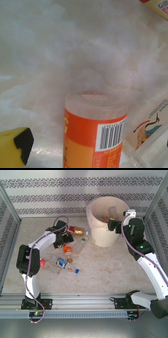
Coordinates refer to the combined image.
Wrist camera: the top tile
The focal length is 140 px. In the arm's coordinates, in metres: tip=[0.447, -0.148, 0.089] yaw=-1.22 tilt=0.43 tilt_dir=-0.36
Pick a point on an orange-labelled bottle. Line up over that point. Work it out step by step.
Orange-labelled bottle: pixel (94, 140)
Going straight down, the gripper lands at: (95, 128)
Offset right in the picture ≈ -0.001 m
Offset up in the picture ≈ -0.010 m
Picture right, in the arm's axes = (cos(yaw), sin(yaw)) = (cos(-1.22), sin(-1.22)) = (0.344, -0.939)
Picture up, in the arm's axes = (-sin(yaw), cos(yaw)) = (0.939, 0.344)
Move = offset right × picture right + offset up × picture up = -0.001 × (0.344, -0.939) + (-0.010) × (0.939, 0.344) = (-0.010, -0.003) m
Goal = tip + move = (0.447, -0.148) + (-0.010, -0.003) = (0.437, -0.151) m
Length of the move = √((-0.010)² + (-0.003)²) = 0.010 m
Lined up before moving (within 0.02 m)? 0.010 < 0.02, so yes
